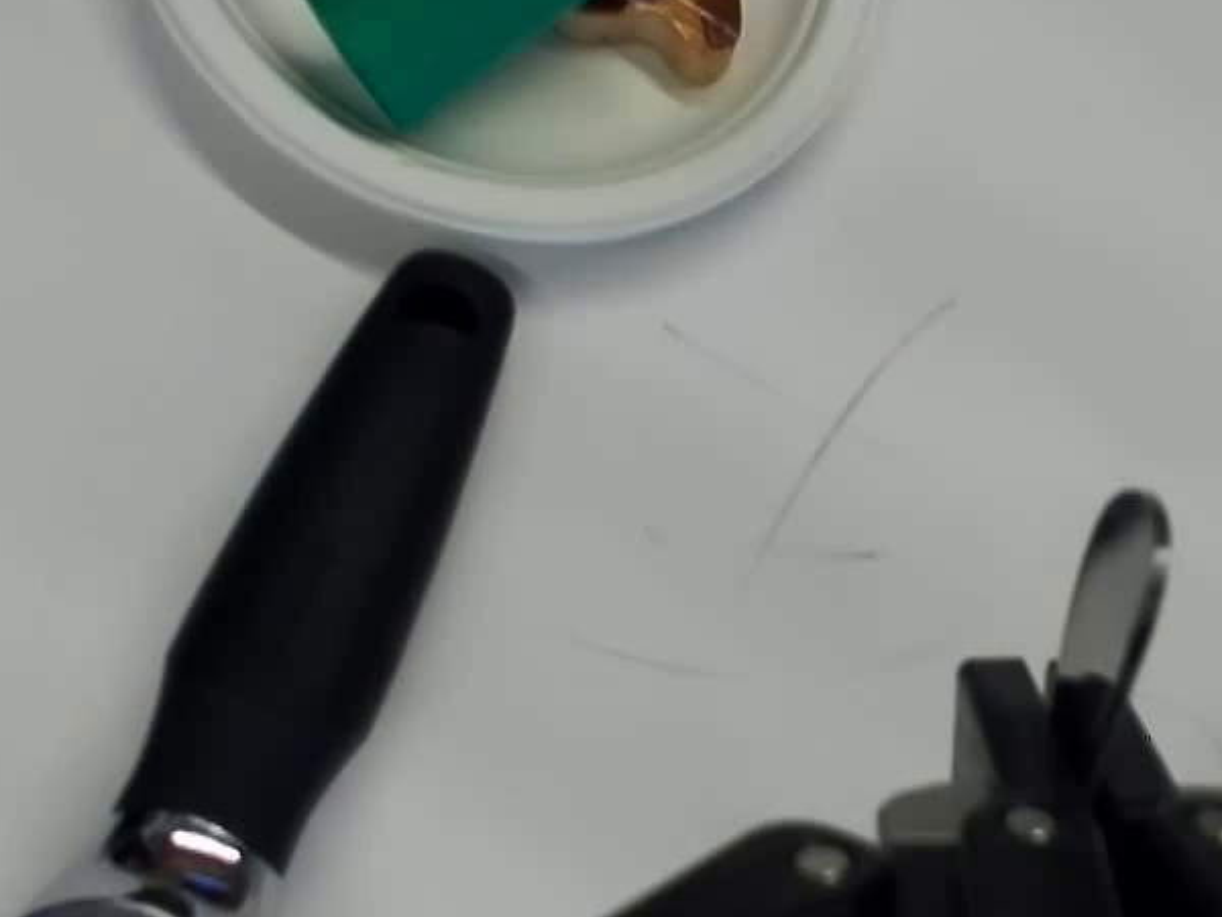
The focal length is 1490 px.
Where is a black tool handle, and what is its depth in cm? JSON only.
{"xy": [302, 614], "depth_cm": 25.5}
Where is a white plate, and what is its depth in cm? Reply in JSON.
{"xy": [581, 155], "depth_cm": 30.5}
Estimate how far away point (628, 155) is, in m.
0.307
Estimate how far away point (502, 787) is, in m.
0.281
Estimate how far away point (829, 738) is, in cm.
30.0
